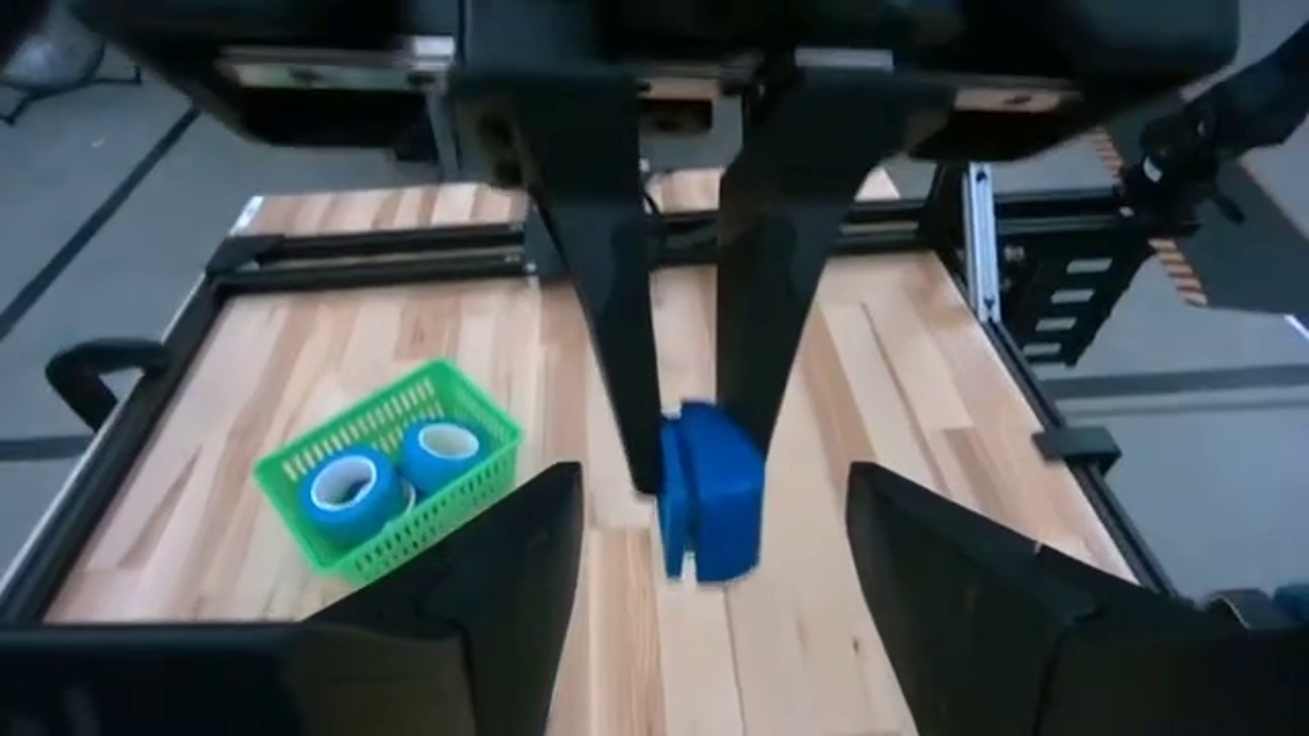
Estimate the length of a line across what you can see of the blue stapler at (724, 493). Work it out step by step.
True size ≈ 1.6 cm
Edge pixels: (662, 490), (762, 495)
Apparent size = sqrt((762 - 662)^2 + (495 - 490)^2) = 100 px
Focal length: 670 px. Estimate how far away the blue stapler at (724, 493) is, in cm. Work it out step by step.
Distance from the camera = focal length * true size / apparent size = 670 * 1.6 / 100 = 10.7 cm
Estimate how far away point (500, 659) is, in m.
0.067
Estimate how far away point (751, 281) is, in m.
0.120
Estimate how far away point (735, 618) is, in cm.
42.4
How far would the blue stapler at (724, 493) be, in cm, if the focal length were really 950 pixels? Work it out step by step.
Distance from the camera = focal length * true size / apparent size = 950 * 1.6 / 100 = 15.2 cm
